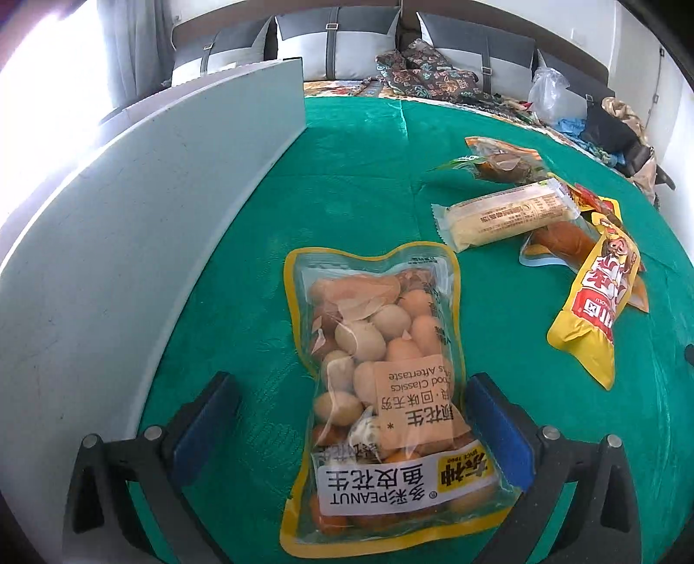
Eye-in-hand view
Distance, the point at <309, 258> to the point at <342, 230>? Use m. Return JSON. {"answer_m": 0.036}
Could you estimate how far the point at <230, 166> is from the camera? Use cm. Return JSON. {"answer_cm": 15.2}
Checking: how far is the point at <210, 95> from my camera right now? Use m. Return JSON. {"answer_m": 0.105}
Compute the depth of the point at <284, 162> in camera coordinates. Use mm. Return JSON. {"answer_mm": 221}
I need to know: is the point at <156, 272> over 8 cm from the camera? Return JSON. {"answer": true}
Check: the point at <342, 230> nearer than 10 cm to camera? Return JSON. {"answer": false}
